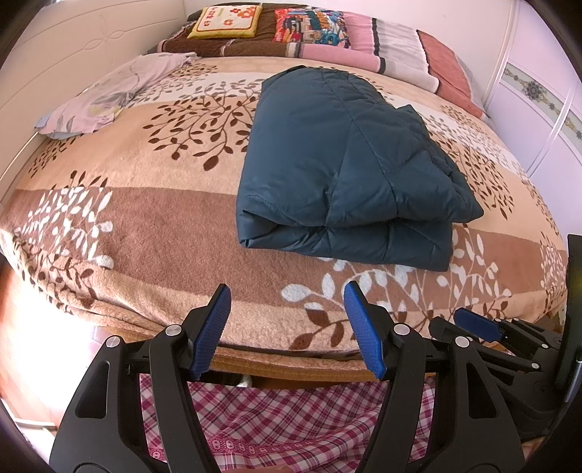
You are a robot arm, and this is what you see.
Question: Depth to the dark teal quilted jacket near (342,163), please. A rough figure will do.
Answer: Roughly 0.18 metres.

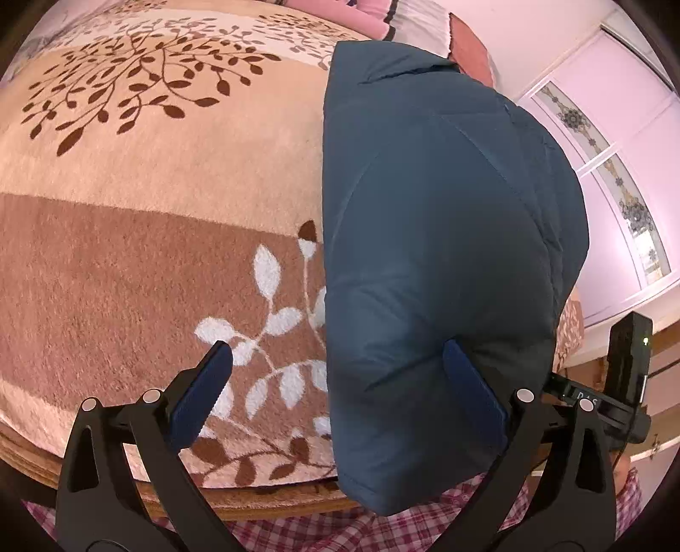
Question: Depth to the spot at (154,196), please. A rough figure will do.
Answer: Roughly 0.14 metres.

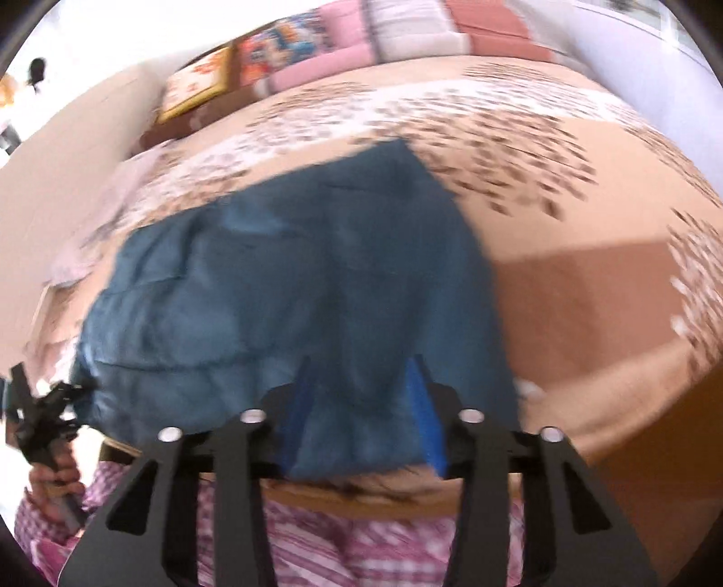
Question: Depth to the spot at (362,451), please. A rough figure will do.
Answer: Roughly 0.17 metres.

